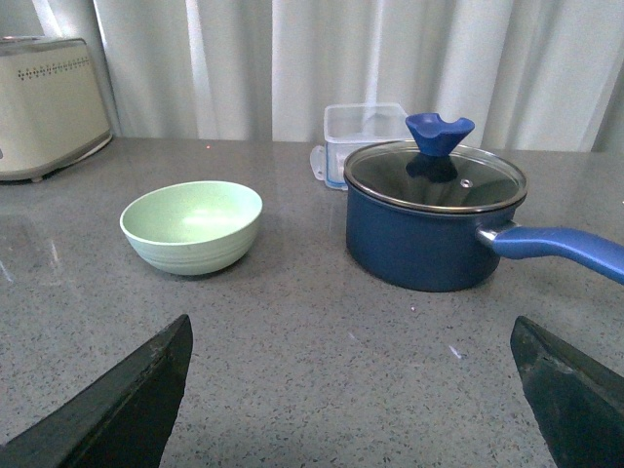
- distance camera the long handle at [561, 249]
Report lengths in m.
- ~0.257 m.
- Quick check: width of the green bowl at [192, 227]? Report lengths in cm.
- ~11.7 cm.
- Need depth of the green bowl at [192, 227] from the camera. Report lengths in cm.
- ~43.1 cm.
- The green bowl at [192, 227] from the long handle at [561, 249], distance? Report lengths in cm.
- ~34.7 cm.
